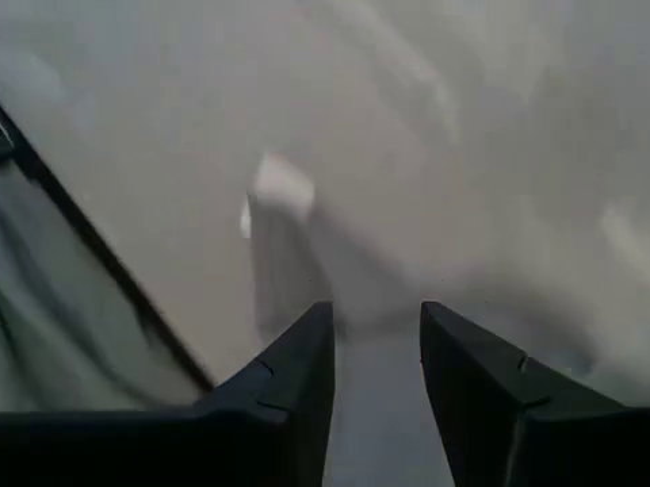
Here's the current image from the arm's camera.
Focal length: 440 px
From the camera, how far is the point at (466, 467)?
7.8 cm
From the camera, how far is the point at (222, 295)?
30.3 cm
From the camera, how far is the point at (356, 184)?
23.3 cm
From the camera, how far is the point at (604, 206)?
17.9 cm
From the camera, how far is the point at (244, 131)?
26.0 cm
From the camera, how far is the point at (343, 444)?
24.4 cm
